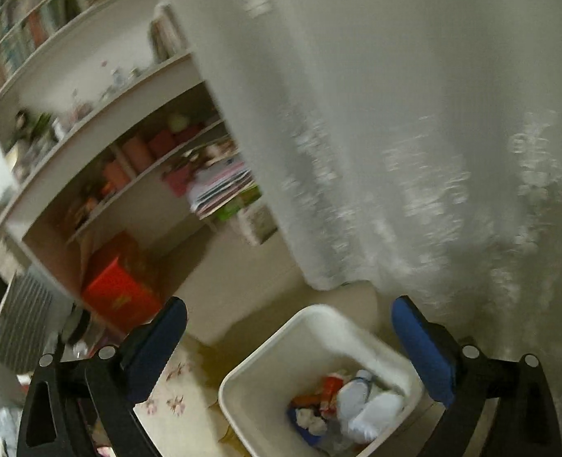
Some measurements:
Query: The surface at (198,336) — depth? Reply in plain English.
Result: I'd estimate 78.0 cm.
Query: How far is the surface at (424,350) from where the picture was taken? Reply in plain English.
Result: I'd say 7.4 cm.
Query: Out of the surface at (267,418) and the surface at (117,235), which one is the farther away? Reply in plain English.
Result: The surface at (117,235) is the more distant one.
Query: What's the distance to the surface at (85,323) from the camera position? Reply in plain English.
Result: Around 33.4 cm.
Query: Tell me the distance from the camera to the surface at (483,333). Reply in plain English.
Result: Around 33.2 cm.
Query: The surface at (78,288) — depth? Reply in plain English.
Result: Looks like 77.1 cm.
